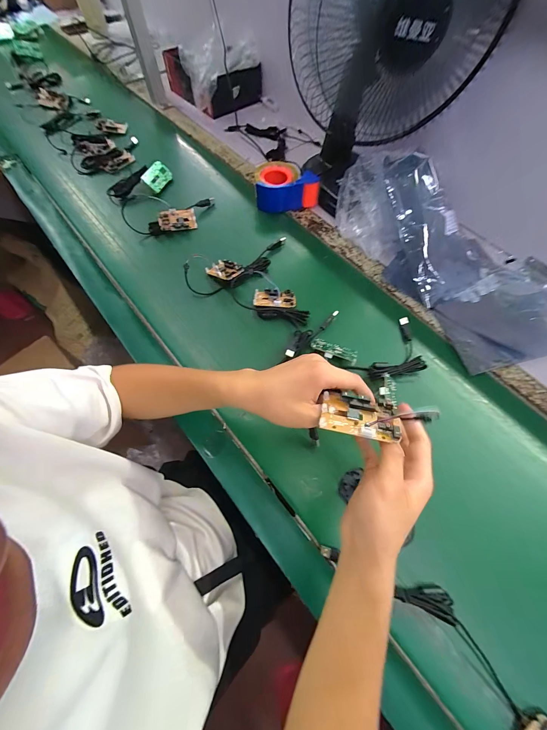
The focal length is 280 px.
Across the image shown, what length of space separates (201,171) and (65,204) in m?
0.37

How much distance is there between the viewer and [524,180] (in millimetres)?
604

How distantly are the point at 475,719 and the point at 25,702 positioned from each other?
46.1cm

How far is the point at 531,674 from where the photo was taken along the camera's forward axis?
51.0cm

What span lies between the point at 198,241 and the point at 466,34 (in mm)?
579

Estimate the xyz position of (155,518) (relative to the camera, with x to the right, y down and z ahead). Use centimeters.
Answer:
(-17.3, 22.4, 41.5)

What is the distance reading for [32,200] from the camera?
2.337ft

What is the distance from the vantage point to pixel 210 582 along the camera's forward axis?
42.8 cm

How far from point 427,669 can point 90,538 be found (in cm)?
43.6

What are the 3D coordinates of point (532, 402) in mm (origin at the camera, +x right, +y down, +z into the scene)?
(436, 63, 478)

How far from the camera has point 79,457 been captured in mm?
323

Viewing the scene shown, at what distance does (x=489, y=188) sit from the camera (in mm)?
635

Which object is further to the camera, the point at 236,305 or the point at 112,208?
the point at 112,208

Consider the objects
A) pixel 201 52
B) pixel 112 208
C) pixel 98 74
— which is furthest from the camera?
pixel 98 74

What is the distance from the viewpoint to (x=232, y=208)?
703mm

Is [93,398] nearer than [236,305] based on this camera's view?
Yes

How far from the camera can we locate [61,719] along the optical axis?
0.561 feet

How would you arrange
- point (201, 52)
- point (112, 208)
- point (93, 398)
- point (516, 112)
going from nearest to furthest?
point (93, 398) < point (516, 112) < point (112, 208) < point (201, 52)

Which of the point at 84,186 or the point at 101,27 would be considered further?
the point at 101,27

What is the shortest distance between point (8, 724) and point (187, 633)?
225mm

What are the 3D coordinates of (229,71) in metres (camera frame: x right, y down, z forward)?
(-0.131, -0.883, 0.853)

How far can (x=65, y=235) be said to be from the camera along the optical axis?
66.3 cm

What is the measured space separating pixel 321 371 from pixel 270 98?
106.9 cm
